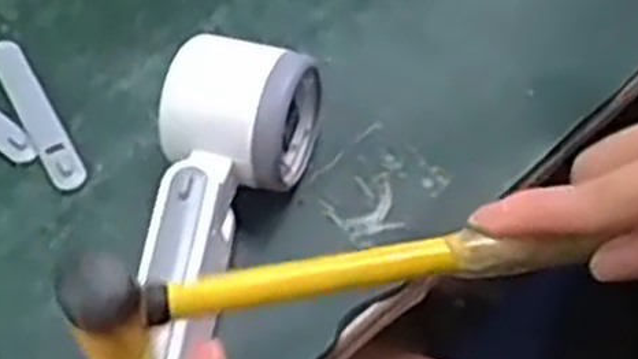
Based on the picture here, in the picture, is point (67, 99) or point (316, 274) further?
point (67, 99)

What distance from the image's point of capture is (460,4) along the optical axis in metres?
0.502

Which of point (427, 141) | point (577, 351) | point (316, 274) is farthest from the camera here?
point (577, 351)

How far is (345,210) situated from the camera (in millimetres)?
449

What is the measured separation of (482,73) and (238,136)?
12.5 centimetres

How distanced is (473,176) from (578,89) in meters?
0.068

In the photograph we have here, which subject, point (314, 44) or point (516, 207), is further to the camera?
point (314, 44)

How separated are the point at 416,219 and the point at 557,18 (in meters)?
0.124

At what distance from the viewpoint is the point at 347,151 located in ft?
1.525

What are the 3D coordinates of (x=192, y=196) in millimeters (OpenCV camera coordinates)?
(-49, 7, 402)

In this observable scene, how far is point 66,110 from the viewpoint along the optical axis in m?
0.487

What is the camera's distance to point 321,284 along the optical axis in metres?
0.343

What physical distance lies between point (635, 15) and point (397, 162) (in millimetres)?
138

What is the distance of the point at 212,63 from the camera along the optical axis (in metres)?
0.435

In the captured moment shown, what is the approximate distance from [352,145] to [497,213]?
13.0 centimetres

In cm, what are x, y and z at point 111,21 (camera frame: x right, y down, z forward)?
(-10.2, -7.8, 52.2)

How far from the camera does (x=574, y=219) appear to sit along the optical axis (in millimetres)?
338

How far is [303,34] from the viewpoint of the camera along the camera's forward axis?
19.71 inches

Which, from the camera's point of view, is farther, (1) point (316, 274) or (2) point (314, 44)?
(2) point (314, 44)

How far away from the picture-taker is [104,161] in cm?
47.2

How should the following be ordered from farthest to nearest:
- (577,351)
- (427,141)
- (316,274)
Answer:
1. (577,351)
2. (427,141)
3. (316,274)

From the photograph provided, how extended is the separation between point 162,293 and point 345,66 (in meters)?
0.185

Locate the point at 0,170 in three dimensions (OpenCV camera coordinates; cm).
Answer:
(-14.2, -0.4, 46.9)
